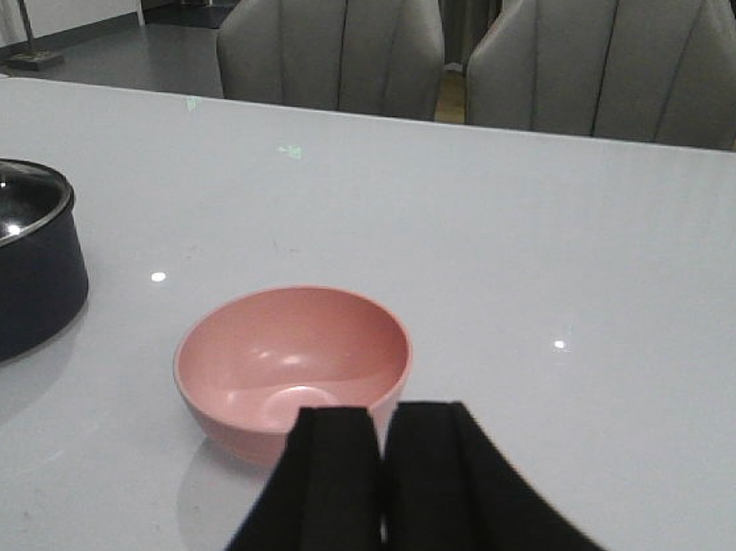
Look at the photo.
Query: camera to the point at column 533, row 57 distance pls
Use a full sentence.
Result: From the viewpoint of this photo, the point at column 533, row 57 is 119.9 centimeters away.
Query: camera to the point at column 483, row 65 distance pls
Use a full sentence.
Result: From the viewpoint of this photo, the point at column 483, row 65 is 116.5 centimeters away.
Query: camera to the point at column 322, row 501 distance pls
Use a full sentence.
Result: From the viewpoint of this photo, the point at column 322, row 501 is 8.5 centimeters away.
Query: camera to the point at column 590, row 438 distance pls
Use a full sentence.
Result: From the viewpoint of this photo, the point at column 590, row 438 is 39.5 centimeters away.
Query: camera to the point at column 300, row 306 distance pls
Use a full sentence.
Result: From the viewpoint of this photo, the point at column 300, row 306 is 42.5 centimeters away.
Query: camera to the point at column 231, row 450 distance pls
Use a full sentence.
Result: From the viewpoint of this photo, the point at column 231, row 450 is 33.5 centimeters away.
